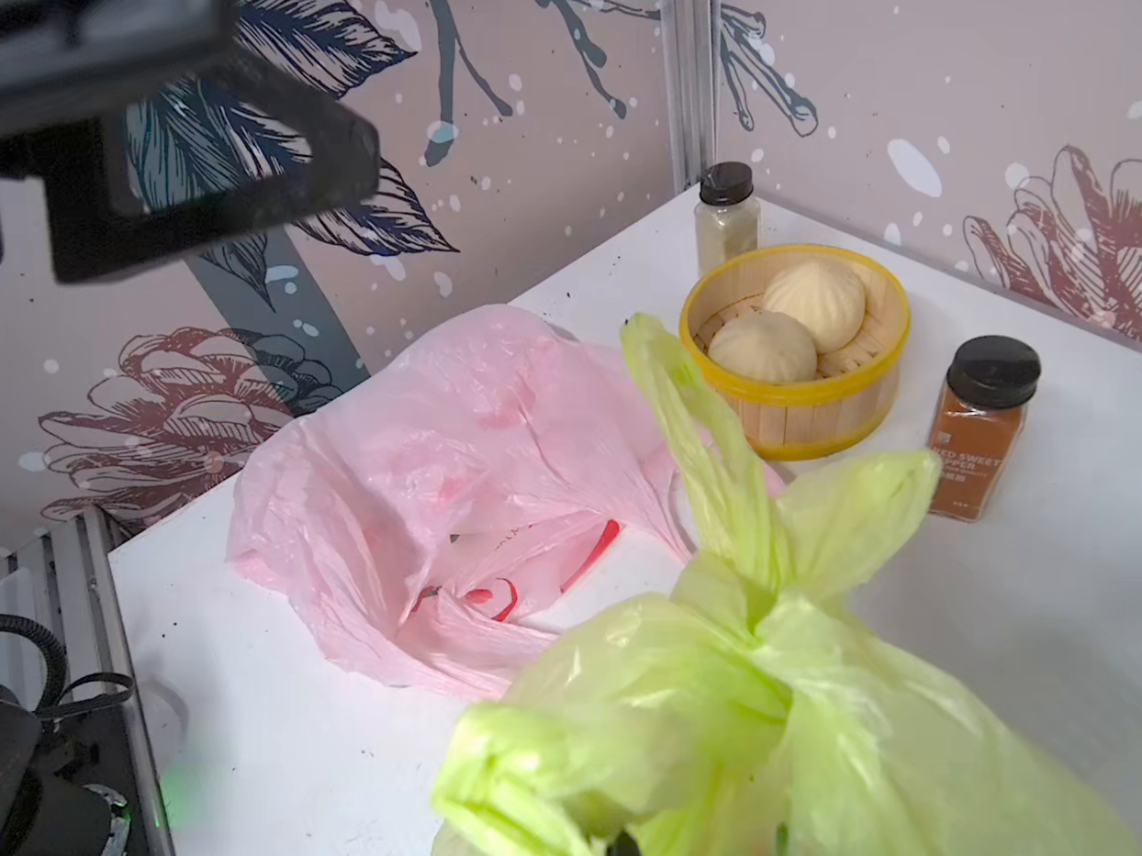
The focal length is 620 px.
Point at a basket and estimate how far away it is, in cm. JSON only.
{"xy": [815, 418], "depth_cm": 42.5}
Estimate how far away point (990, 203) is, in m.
0.533
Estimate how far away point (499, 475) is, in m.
0.479
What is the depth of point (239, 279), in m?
0.546
